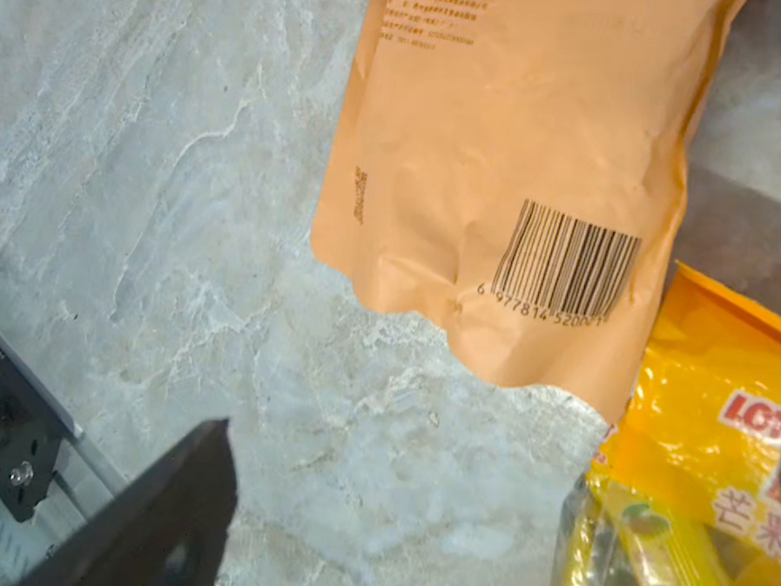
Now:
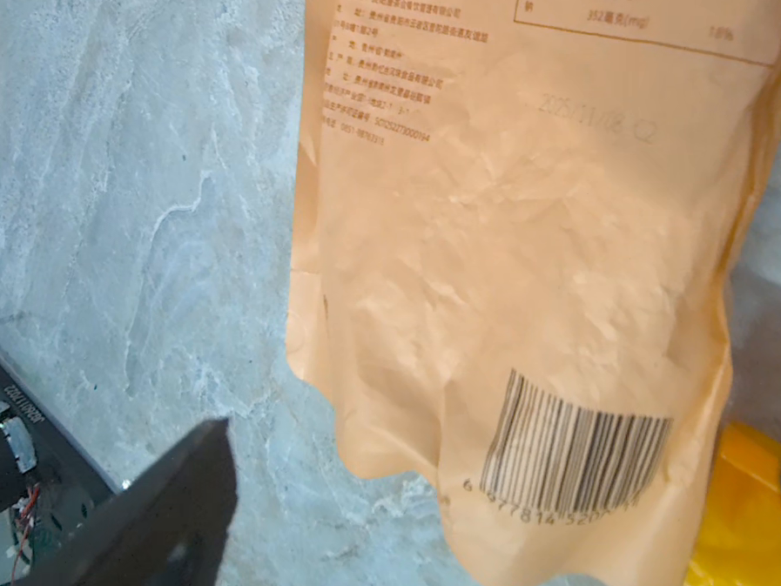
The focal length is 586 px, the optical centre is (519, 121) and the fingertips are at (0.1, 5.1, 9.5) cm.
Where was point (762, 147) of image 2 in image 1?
[717, 39]
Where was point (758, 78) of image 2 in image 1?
out of view
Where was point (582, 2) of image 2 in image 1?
out of view
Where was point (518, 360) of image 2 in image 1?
[531, 192]
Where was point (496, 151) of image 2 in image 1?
[525, 51]
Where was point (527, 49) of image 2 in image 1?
out of view
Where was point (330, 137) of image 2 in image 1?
[386, 47]
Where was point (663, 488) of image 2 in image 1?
[628, 307]
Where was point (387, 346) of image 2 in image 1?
[420, 197]
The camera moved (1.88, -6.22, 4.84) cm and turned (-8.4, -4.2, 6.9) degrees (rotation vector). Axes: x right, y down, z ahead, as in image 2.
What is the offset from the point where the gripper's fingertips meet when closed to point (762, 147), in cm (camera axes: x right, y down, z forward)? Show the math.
Match in image 1: (717, 39)
Lens distortion: small
Corrected for the turn = (717, 39) rotated by (8.4, 4.2, -6.9) degrees = (757, -82)
Parallax in y = -82 − 147 = -229 px
Pixels from centre = -82 − 121 = -203 px
Depth = (focal length × move down − pixels from centre × move ahead) ÷ parallax = (586 × (-6.22) − (-203) × 4.84) ÷ (-229) = (-3644.92 − (-982.52)) ÷ (-229) = -2662.4 ÷ (-229) = 11.6 cm
Right of the camera = (x − centre x) × depth ÷ focal length = (762 − 519) × 11.6 ÷ 586 = 4.8 cm
Down from the camera = (y − centre y) × depth ÷ focal length = (147 − 121) × 11.6 ÷ 586 = 0.5 cm
Offset = (right, down, depth) − fingertips = (4.8, 0.5, 11.6) − (0.1, 5.1, 9.5) = (4.7, -4.6, 2.1) cm
Between the fingers? no
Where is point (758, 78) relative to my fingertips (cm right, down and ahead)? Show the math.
Match in image 1: out of view, so can't triangulate
Depth by eye ≈ 11.9 cm
Right of the camera = (x − centre x) × depth ÷ focal length = (758 − 519) × 11.9 ÷ 586 = 4.9 cm
Down from the camera = (y − centre y) × depth ÷ focal length = (78 − 121) × 11.9 ÷ 586 = -0.9 cm
Offset = (right, down, depth) − fingertips = (4.9, -0.9, 11.9) − (0.1, 5.1, 9.5) = (4.8, -6.0, 2.4) cm
Between the fingers? no
